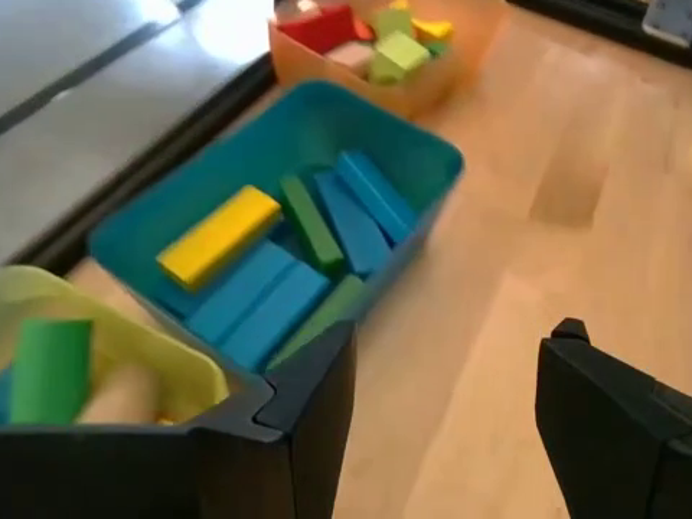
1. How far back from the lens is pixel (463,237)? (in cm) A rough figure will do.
roughly 33 cm
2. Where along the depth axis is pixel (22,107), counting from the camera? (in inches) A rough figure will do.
roughly 62 in
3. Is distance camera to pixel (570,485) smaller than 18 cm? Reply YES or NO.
YES
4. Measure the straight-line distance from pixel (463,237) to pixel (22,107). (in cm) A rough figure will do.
roughly 173 cm
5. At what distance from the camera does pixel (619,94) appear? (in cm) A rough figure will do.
roughly 44 cm
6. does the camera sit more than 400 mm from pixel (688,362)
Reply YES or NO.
NO
